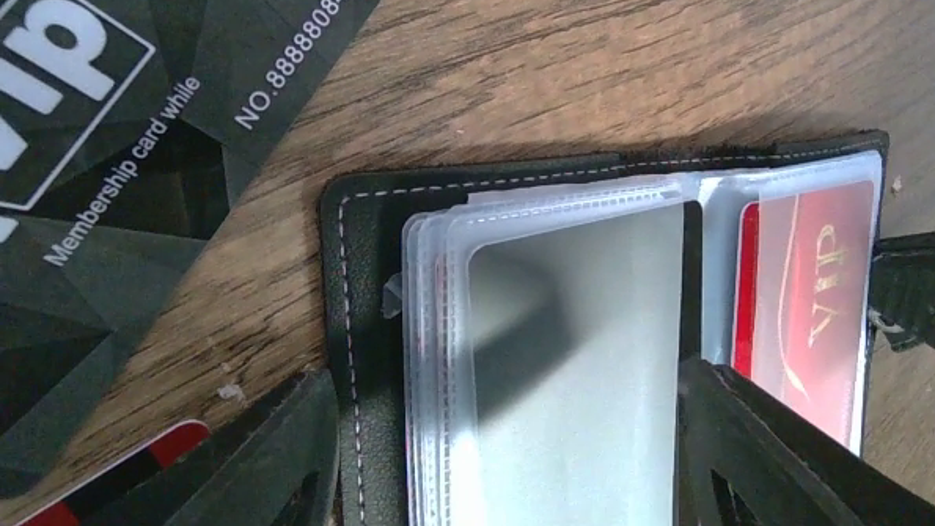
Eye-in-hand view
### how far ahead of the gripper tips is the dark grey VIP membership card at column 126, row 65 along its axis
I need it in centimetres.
0.6 centimetres

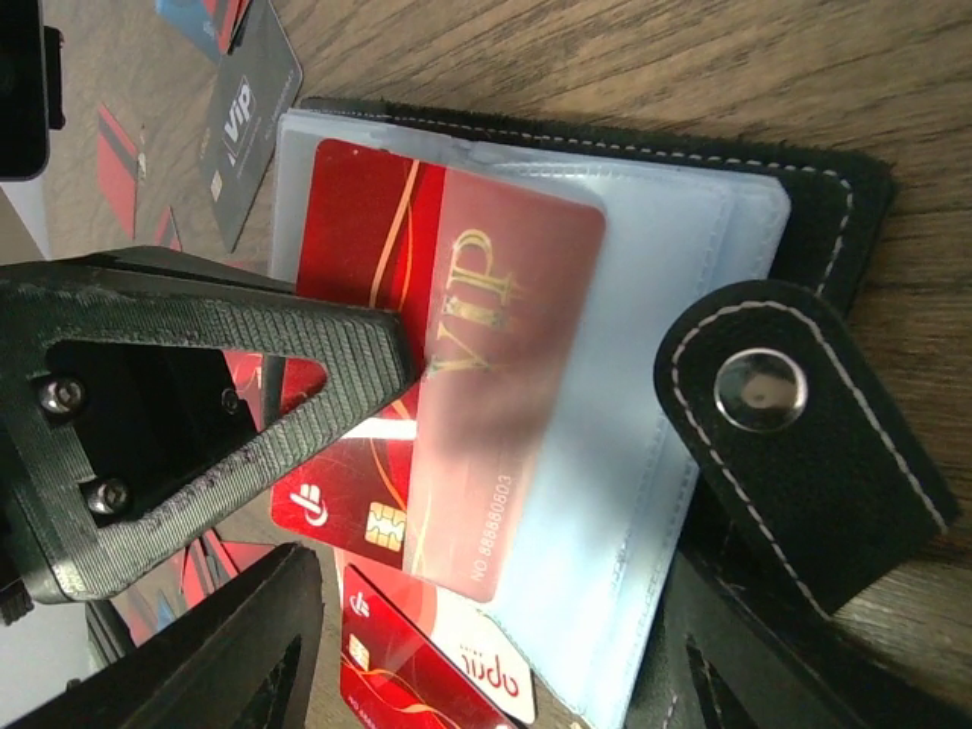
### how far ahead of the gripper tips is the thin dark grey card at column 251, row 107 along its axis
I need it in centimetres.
15.1 centimetres

